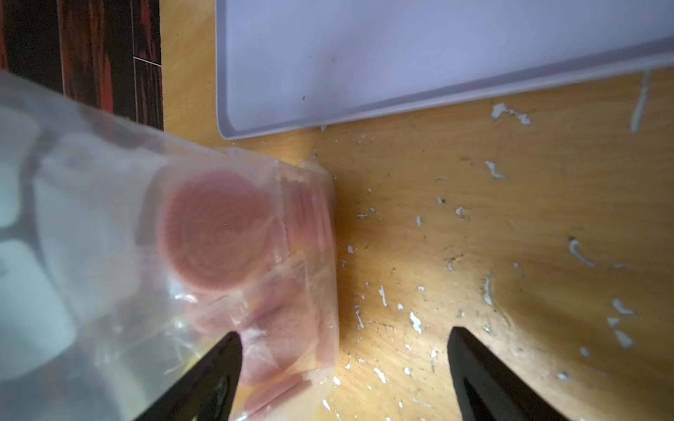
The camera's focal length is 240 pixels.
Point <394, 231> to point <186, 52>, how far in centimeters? Looks like 48.5 centimetres.
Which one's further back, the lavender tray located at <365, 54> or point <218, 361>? The lavender tray located at <365, 54> is the farther one.
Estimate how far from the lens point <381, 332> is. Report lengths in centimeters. The camera is 15.5 centimetres from point <381, 332>.
